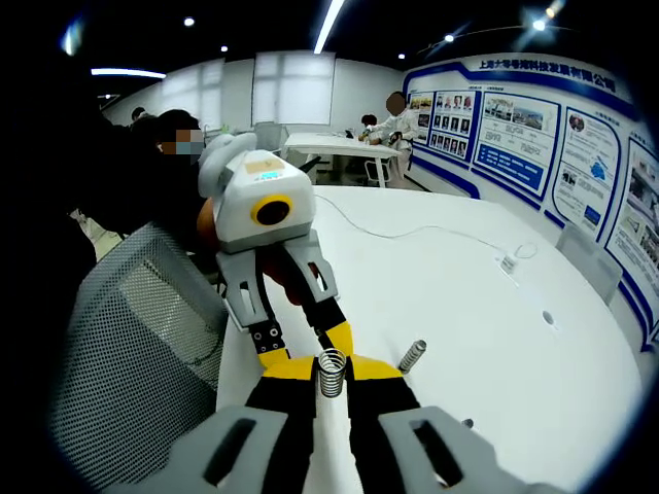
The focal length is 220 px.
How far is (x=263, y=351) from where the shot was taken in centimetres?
13.5

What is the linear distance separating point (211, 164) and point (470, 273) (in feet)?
1.540

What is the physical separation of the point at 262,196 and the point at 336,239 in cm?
34.1

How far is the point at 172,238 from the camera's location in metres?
0.209

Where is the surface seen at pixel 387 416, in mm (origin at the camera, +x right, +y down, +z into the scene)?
(17, 50, 51)

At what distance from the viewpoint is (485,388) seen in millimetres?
189

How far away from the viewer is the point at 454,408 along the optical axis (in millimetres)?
175

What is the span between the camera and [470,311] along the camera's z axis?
0.305 meters

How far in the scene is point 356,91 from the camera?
3.585 metres

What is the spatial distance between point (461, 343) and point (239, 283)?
29.4cm

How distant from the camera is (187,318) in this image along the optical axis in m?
0.227

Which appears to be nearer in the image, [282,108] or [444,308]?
[444,308]

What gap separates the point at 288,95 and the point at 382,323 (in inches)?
184.91

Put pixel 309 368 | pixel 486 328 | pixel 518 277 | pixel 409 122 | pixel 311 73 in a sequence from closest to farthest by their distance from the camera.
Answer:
pixel 309 368 < pixel 486 328 < pixel 518 277 < pixel 409 122 < pixel 311 73

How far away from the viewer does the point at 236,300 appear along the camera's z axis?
14.4cm

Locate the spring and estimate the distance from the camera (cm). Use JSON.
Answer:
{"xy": [330, 374], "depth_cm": 11.3}

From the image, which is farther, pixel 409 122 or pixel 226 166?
pixel 409 122

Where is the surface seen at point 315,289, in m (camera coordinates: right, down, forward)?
(-0.014, 0.027, 0.166)
